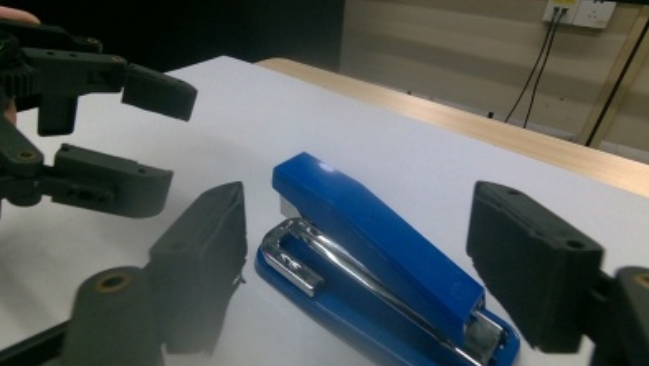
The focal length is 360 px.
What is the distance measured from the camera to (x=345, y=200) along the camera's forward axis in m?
0.163

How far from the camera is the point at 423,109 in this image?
0.422 metres

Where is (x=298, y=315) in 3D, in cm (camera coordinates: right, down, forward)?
(-1.3, 6.6, 17.7)

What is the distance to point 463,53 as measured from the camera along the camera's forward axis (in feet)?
4.257

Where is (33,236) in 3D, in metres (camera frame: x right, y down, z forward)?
(-0.182, 0.034, 0.224)

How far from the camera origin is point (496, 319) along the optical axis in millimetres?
161

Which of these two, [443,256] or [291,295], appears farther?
[291,295]

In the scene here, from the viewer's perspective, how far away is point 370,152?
303 mm

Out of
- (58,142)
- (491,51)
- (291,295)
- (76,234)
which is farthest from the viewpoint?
(491,51)

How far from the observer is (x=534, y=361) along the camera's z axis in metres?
0.158

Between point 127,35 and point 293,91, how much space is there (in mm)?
525

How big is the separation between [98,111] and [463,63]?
125.4cm

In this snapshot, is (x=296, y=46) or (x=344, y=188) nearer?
(x=344, y=188)

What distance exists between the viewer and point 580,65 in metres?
1.128

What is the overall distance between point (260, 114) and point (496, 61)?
1.161 m

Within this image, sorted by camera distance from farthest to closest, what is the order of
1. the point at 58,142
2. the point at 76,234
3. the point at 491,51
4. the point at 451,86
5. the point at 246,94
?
1. the point at 451,86
2. the point at 491,51
3. the point at 246,94
4. the point at 58,142
5. the point at 76,234

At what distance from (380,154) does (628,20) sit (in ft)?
3.877

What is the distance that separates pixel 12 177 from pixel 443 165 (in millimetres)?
261

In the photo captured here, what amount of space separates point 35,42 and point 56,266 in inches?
4.84

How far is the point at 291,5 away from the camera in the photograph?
1.005 metres

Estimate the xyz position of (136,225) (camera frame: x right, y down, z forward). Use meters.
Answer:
(-0.121, 0.027, 0.231)

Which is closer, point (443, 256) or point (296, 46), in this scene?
point (443, 256)

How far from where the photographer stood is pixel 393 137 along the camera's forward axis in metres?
0.324
